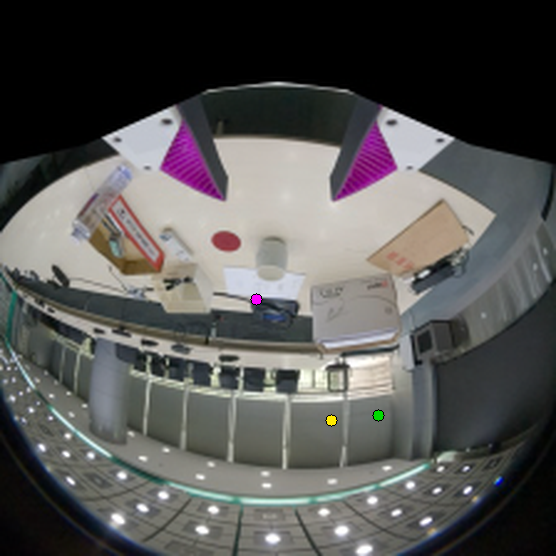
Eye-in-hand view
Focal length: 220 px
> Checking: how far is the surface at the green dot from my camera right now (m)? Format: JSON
{"answer_m": 4.054}
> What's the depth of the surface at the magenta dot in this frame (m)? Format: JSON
{"answer_m": 0.951}
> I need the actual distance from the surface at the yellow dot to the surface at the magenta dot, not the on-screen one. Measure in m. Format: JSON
{"answer_m": 4.810}
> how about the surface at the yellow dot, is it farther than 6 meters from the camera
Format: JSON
{"answer": false}
